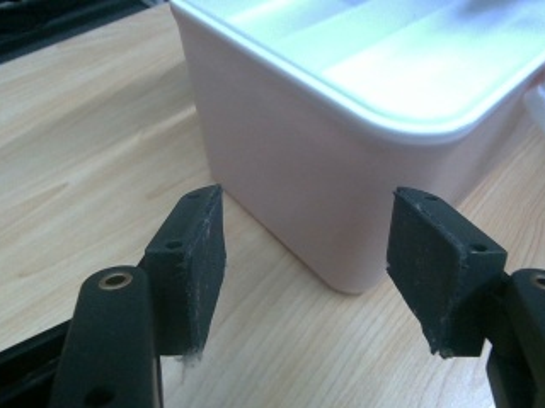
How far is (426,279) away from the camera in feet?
0.28

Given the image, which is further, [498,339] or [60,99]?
[60,99]

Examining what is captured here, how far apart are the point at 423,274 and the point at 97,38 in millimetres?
437

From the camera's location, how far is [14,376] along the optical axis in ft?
0.21

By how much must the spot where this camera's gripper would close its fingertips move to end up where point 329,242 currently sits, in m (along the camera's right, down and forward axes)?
(0.019, 0.012, 0.077)

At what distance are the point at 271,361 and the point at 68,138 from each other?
24.1 cm

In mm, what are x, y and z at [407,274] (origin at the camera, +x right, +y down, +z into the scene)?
(35, 18, 95)

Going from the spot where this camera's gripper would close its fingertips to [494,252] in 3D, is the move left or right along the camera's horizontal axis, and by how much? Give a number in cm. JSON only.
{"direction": "right", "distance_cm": 3.3}

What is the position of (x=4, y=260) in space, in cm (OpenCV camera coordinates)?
(-16.9, 3.6, 23.2)

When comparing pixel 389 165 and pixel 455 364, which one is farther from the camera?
pixel 455 364

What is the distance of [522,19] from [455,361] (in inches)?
7.83

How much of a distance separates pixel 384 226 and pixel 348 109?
2.45 inches

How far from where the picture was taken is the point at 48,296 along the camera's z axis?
0.715 feet

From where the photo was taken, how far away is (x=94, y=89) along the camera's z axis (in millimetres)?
344

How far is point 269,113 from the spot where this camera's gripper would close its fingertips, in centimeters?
6.9

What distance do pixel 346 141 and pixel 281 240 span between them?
0.11m

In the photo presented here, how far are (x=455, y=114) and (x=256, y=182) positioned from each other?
4.70 inches

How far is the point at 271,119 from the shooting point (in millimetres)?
164

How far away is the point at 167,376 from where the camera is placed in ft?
0.63

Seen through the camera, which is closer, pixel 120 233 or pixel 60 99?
pixel 120 233

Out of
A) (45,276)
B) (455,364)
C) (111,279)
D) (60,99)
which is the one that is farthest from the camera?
(60,99)

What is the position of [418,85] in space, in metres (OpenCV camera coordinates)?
(0.068, -0.055, 0.171)

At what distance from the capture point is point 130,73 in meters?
0.36

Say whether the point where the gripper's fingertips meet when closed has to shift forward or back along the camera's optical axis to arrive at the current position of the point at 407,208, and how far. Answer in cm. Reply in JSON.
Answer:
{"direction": "back", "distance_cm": 2.0}

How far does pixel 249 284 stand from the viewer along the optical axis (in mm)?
224

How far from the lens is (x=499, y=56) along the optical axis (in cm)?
18.7

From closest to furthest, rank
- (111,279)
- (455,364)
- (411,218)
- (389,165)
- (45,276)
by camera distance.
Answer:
1. (111,279)
2. (411,218)
3. (389,165)
4. (455,364)
5. (45,276)
